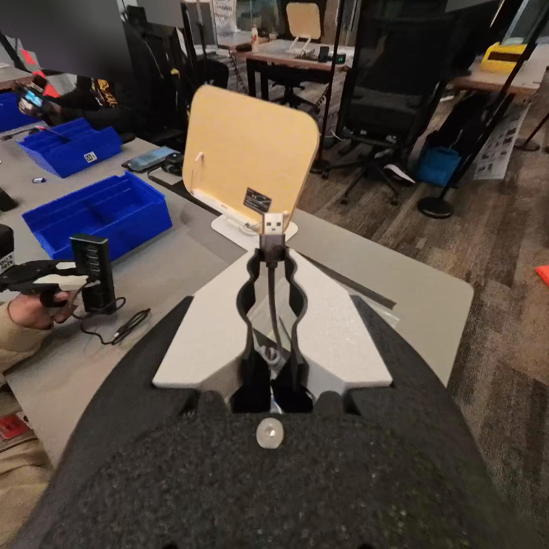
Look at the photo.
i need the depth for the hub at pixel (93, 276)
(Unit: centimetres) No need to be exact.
About 42 cm
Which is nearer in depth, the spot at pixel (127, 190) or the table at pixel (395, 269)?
The table at pixel (395, 269)
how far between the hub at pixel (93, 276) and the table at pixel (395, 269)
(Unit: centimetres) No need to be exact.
About 65 cm
